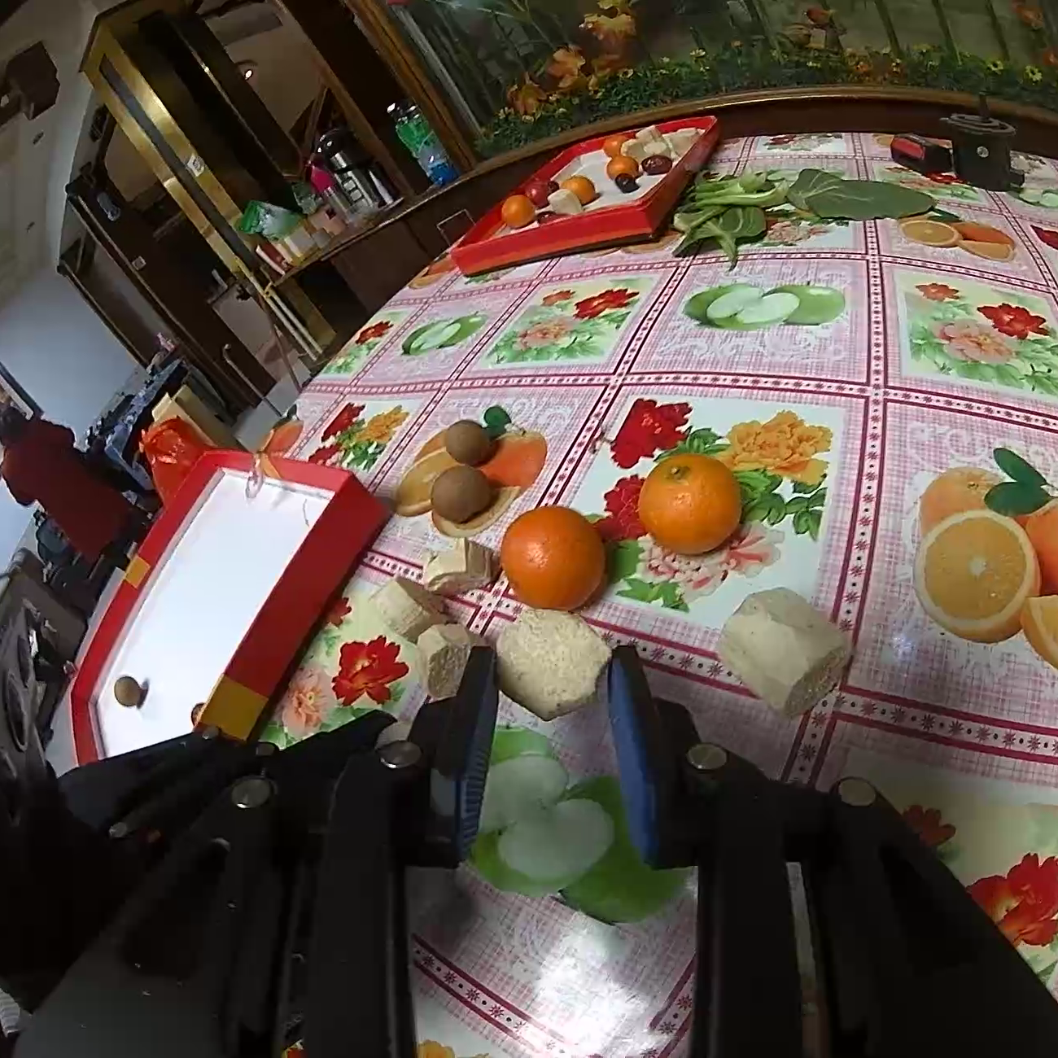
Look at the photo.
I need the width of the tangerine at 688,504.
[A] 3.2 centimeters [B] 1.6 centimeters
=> [A]
